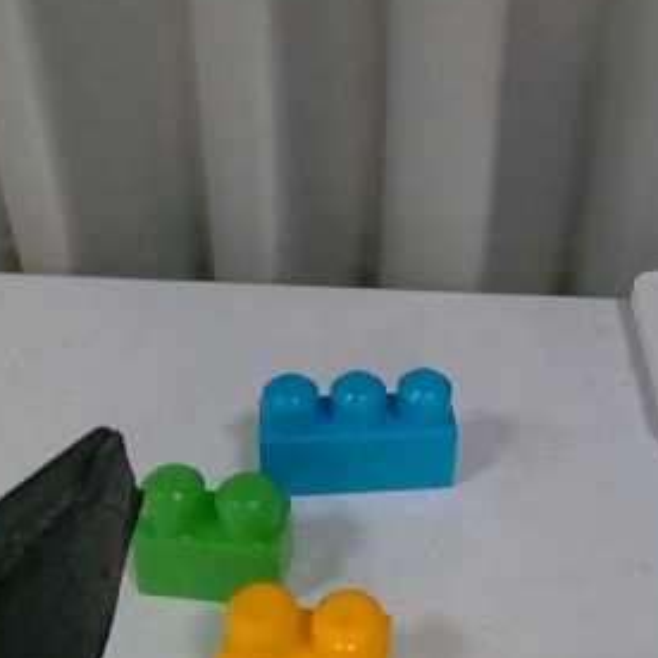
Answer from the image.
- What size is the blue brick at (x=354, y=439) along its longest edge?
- ~0.094 m.
